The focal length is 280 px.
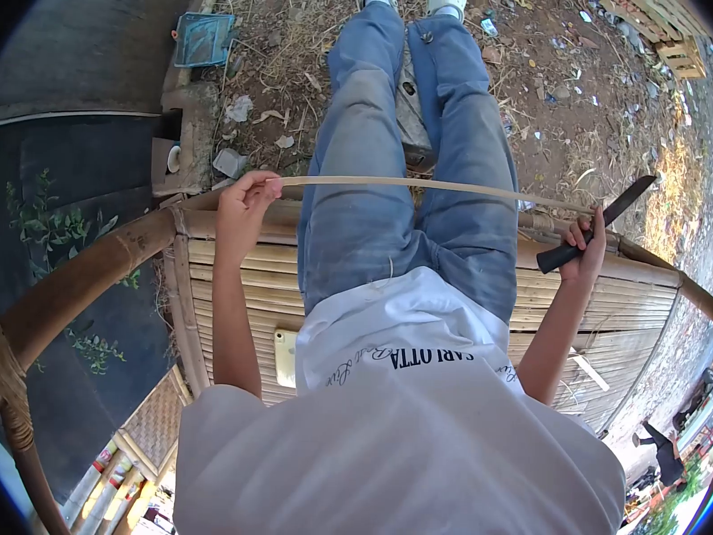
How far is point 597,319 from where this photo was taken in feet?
1.573

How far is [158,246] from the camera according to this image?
392 mm

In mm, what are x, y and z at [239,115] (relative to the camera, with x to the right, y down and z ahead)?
(-511, -657, 979)

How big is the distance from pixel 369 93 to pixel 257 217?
0.800ft

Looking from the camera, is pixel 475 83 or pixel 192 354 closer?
pixel 475 83

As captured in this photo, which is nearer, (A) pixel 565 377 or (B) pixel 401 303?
(B) pixel 401 303

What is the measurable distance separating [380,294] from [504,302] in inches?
7.67

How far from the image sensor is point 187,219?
18.04 inches

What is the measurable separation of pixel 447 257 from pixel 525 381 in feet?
0.744

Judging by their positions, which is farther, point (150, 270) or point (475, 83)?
point (150, 270)

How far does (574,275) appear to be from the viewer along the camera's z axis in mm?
302

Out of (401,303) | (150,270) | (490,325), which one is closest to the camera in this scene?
(401,303)

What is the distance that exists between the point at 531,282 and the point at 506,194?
0.218 meters

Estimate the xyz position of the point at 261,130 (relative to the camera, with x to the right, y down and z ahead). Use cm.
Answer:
(-40.1, -57.1, 99.6)

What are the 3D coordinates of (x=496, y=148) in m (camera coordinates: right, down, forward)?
(0.213, -0.182, 0.352)

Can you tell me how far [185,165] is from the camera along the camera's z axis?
37.87 inches

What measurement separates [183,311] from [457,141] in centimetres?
63.1

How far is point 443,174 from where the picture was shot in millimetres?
384

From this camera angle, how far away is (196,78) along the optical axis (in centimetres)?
92.8

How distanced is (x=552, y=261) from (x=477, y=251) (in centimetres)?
13.4

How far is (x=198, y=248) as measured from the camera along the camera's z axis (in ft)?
1.584

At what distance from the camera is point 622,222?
3.143 feet

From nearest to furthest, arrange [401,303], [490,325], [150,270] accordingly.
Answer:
[401,303] < [490,325] < [150,270]
